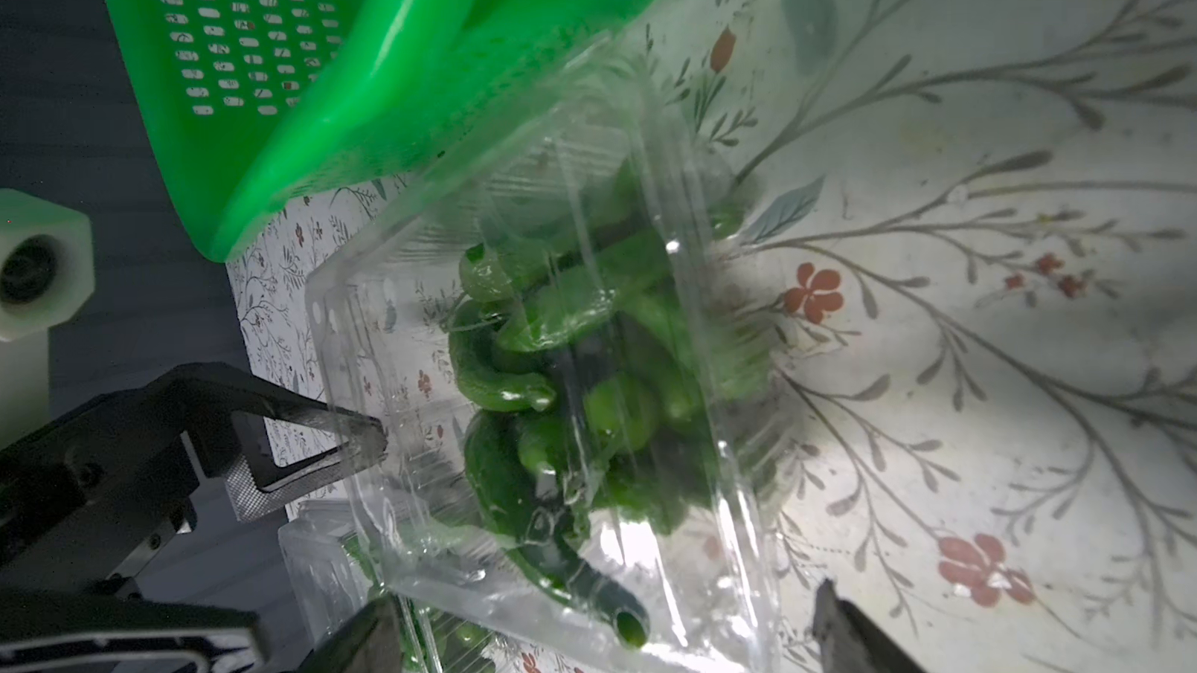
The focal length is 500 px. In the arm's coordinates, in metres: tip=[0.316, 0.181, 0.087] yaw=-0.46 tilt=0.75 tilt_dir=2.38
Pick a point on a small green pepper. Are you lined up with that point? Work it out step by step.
Small green pepper: pixel (496, 390)
Going straight down, the gripper lands at: (793, 469)
Error right in the image ≈ -0.074 m
Error up in the image ≈ 0.020 m
Image right, in the arm's axes = (cos(yaw), sin(yaw)) = (cos(-0.46), sin(-0.46)) = (0.896, -0.444)
Image up, in the arm's axes = (-sin(yaw), cos(yaw)) = (0.444, 0.896)
Move = error right * image right + error up * image up = -0.074 * (0.896, -0.444) + 0.020 * (0.444, 0.896) = (-0.057, 0.051) m
Goal = tip + move = (0.316, 0.181) + (-0.057, 0.051) = (0.259, 0.232) m
Length of the move = sqrt((-0.057)^2 + 0.051^2) = 0.076 m
Lined up (within 0.02 m)? 0.076 >= 0.02, so no
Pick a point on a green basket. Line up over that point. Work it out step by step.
Green basket: pixel (322, 33)
Going straight down, the gripper lands at: (793, 469)
Error right in the image ≈ -0.245 m
Error up in the image ≈ 0.149 m
Image right, in the arm's axes = (cos(yaw), sin(yaw)) = (cos(-0.46), sin(-0.46)) = (0.896, -0.444)
Image up, in the arm's axes = (-sin(yaw), cos(yaw)) = (0.444, 0.896)
Move = error right * image right + error up * image up = -0.245 * (0.896, -0.444) + 0.149 * (0.444, 0.896) = (-0.153, 0.242) m
Goal = tip + move = (0.316, 0.181) + (-0.153, 0.242) = (0.163, 0.423) m
Length of the move = sqrt((-0.153)^2 + 0.242^2) = 0.286 m
Lined up before moving (within 0.02 m)? 0.286 >= 0.02, so no
